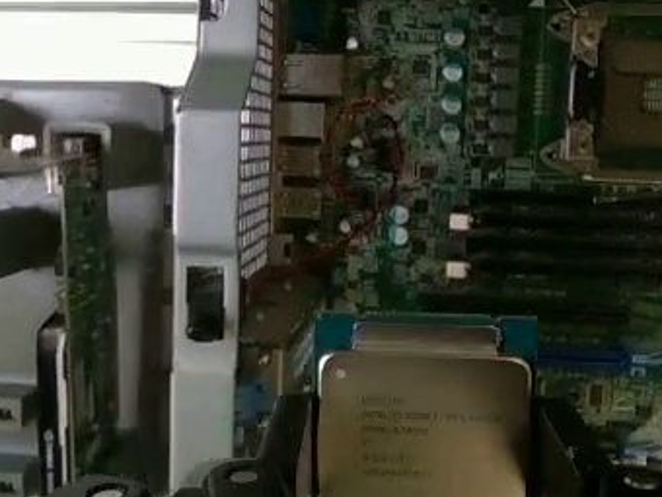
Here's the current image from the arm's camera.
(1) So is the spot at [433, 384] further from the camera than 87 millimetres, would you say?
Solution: Yes
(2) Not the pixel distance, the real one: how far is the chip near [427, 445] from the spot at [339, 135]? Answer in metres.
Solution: Around 0.224 metres
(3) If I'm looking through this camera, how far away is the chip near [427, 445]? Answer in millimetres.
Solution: Around 139 millimetres
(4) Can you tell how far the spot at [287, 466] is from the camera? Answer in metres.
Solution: Around 0.114 metres
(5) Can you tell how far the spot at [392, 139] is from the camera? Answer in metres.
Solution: Around 0.343 metres
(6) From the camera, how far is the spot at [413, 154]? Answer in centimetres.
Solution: Around 34.3 centimetres
